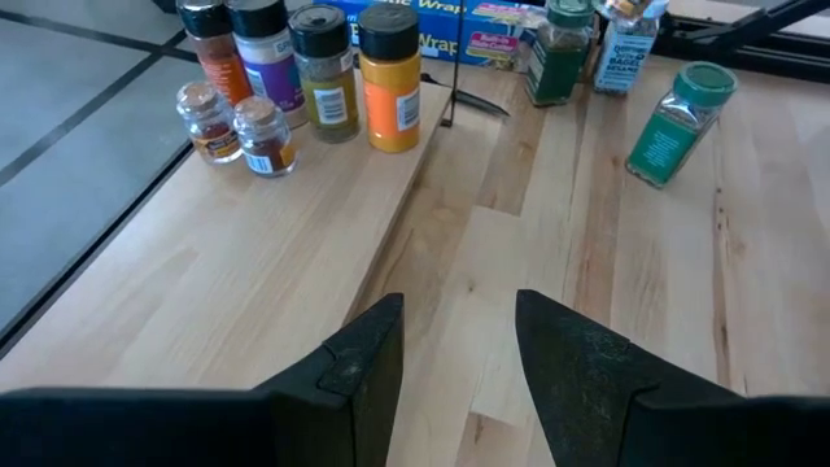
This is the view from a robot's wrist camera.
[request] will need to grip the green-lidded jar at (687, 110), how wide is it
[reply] Maybe 4.4 cm.
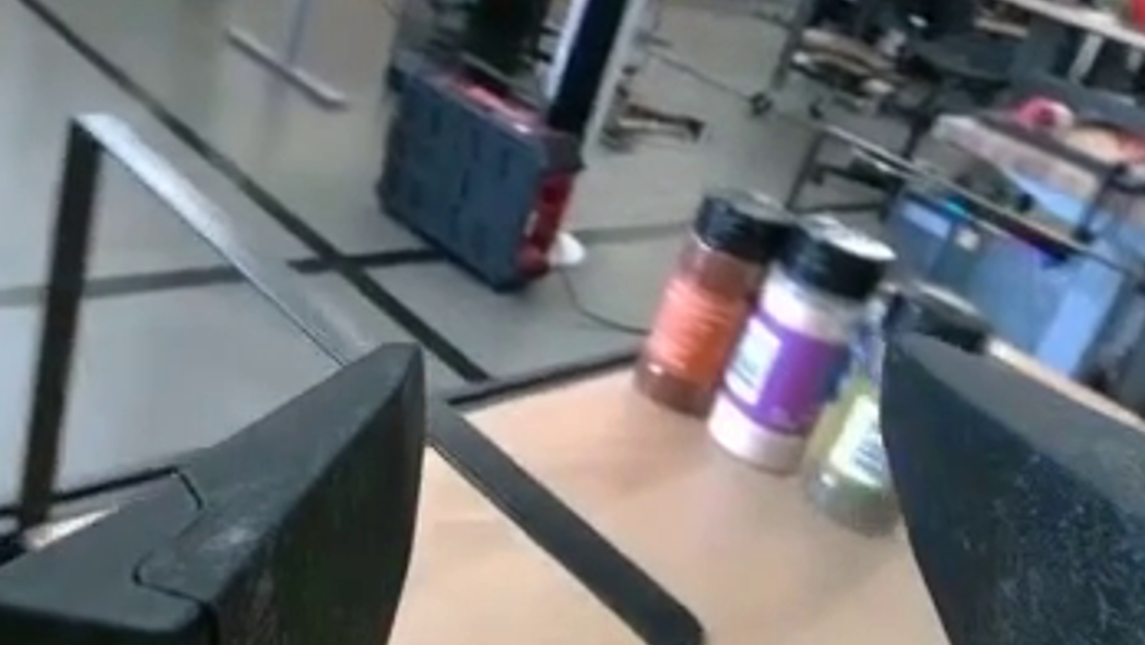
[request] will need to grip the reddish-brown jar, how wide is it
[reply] Maybe 4.0 cm.
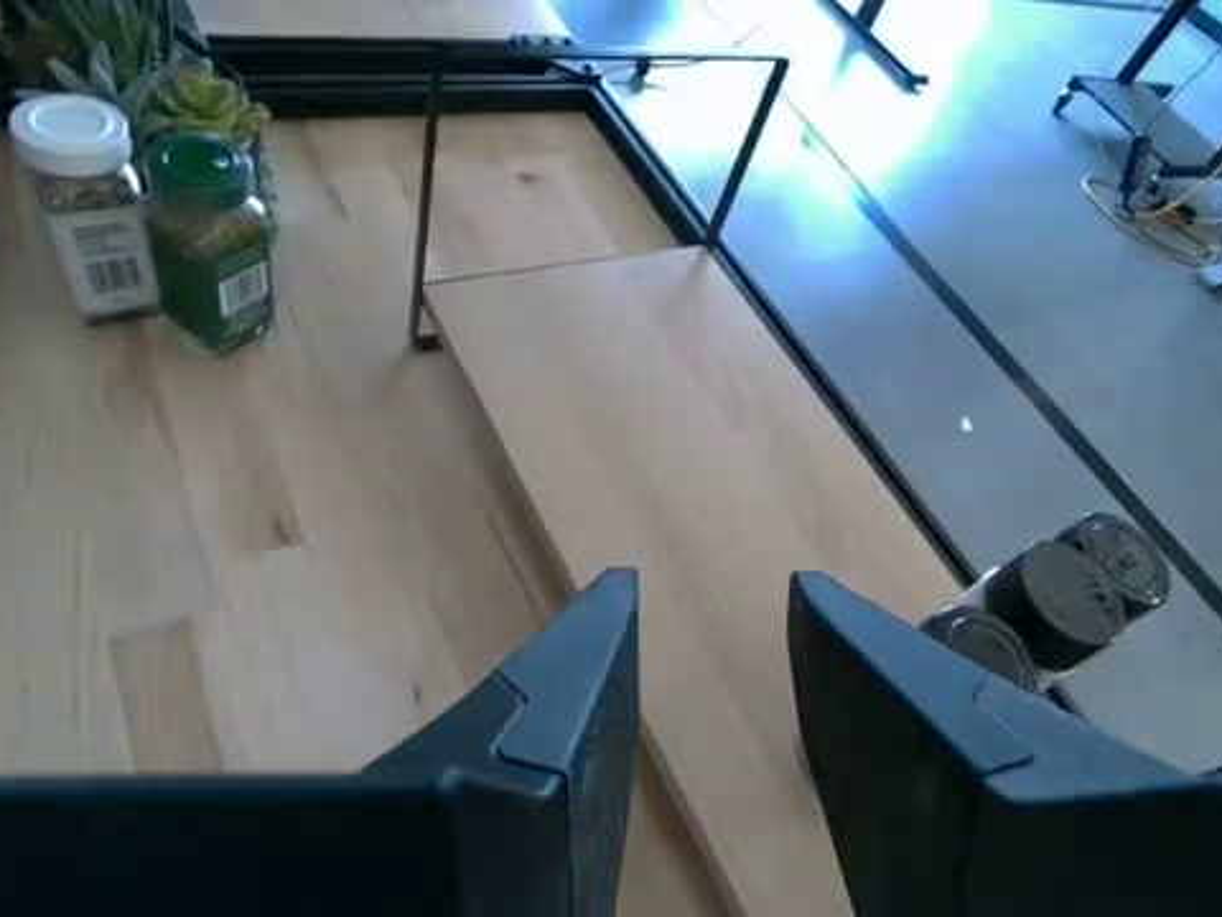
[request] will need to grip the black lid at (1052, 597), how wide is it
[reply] Maybe 4.1 cm.
